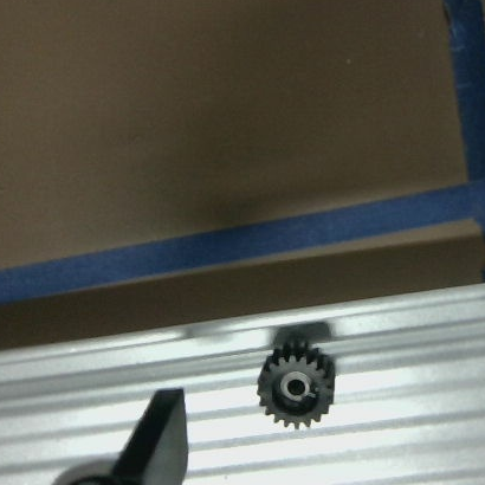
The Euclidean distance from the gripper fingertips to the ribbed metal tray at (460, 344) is 36 mm.
